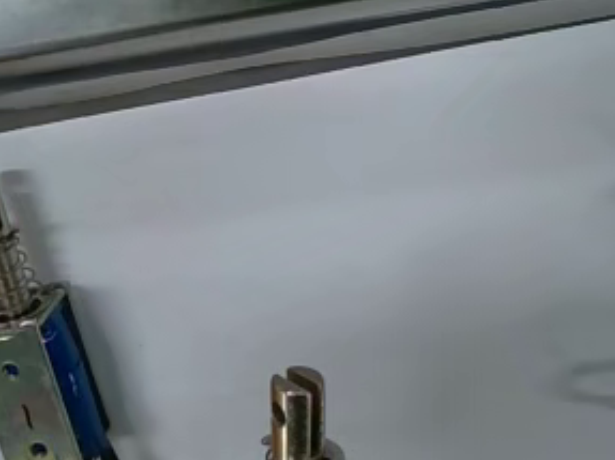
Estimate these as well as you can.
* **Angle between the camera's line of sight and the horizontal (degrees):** 70°
